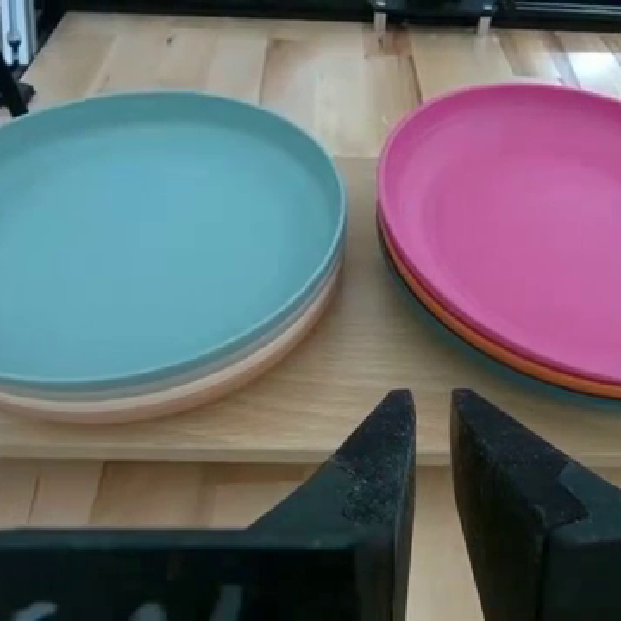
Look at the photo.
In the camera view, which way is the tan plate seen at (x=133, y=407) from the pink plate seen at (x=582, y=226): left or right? left
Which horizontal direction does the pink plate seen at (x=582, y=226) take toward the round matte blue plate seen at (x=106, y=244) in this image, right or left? left
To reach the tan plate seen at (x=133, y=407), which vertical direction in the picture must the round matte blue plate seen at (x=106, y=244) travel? down
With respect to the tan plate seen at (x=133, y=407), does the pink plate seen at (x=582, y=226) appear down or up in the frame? up
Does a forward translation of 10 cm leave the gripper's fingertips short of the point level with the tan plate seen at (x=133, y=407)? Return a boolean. false
